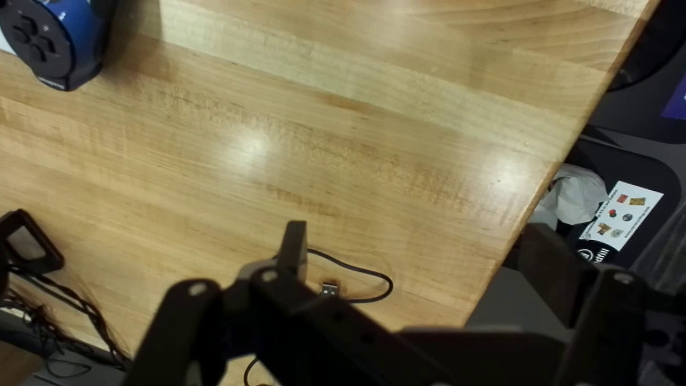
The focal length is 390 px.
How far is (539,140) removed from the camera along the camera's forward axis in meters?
0.227

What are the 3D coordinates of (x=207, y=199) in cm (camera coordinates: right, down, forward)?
(-10.6, 0.5, 30.5)

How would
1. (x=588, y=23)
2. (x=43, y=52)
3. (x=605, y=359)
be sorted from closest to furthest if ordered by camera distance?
(x=605, y=359)
(x=588, y=23)
(x=43, y=52)

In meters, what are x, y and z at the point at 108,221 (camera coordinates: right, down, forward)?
(-0.204, 0.024, 0.342)

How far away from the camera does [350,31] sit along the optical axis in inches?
8.77

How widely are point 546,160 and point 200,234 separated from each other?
0.260 m

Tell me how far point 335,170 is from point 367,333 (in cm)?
18.8

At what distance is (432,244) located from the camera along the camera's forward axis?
10.85 inches

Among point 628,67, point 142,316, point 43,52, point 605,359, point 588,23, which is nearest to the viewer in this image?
point 605,359

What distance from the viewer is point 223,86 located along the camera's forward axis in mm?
257

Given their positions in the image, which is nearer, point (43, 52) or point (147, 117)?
point (43, 52)

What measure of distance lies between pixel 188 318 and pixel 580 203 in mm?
639

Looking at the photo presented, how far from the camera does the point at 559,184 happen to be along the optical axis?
0.589 meters

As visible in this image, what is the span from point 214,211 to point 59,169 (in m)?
0.139

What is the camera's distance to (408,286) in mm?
298

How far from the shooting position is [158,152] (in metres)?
0.294

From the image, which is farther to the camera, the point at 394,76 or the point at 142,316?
the point at 142,316

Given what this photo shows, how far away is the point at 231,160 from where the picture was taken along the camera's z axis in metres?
0.282

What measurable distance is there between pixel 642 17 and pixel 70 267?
482mm

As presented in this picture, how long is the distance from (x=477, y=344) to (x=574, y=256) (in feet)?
0.197

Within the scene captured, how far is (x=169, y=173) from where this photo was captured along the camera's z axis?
0.301 metres

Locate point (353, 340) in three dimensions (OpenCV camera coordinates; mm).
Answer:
(2, 31, 82)

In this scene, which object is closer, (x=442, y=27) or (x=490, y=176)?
(x=442, y=27)
